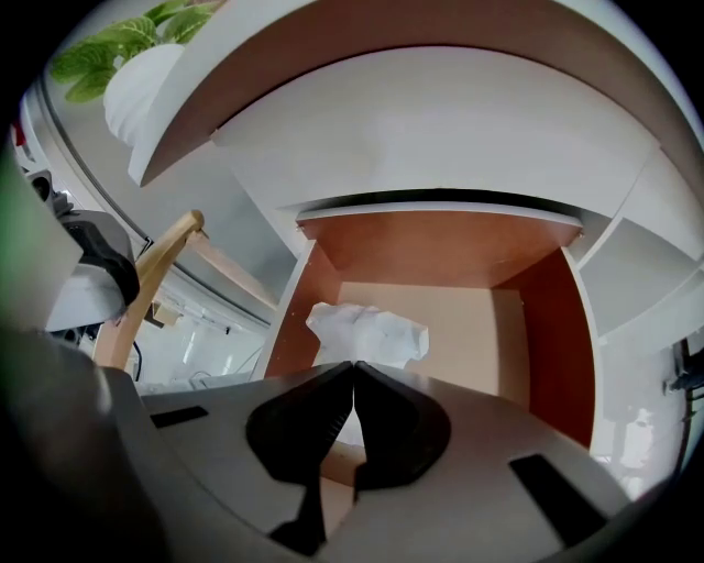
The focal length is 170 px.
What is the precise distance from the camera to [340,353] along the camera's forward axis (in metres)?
0.125

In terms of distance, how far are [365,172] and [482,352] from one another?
23.3 centimetres

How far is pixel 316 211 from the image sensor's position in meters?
0.160

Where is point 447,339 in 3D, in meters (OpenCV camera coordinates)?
(0.119, 0.077, 0.189)

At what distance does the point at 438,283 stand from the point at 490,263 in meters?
0.074

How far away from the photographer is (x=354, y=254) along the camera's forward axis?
0.651 ft

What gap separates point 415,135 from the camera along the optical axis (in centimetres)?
6.8

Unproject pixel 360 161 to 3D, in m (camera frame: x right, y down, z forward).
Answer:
(0.004, -0.071, 0.088)

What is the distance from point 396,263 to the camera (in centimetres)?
19.9

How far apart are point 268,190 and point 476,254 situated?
20.8cm

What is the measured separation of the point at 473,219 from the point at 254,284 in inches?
12.97

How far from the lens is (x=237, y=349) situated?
2.672ft

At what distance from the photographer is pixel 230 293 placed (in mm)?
466

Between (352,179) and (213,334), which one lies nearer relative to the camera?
(352,179)

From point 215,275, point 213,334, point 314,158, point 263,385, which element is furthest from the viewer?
point 213,334

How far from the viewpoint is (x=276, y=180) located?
0.353ft

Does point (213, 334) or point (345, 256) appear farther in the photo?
point (213, 334)

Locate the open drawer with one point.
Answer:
(557, 319)
